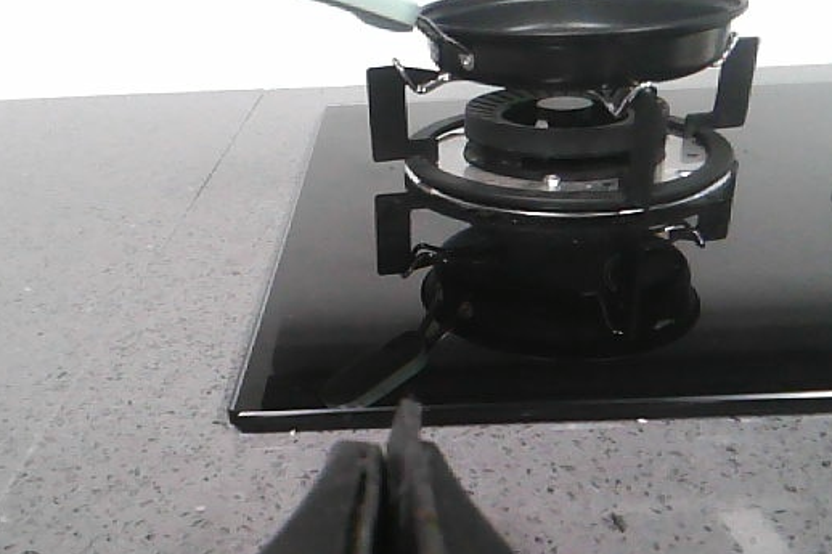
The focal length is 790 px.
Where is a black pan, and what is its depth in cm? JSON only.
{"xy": [532, 16], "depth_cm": 48.3}
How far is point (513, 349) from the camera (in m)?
0.277
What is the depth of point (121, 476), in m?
0.230
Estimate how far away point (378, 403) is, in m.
0.253
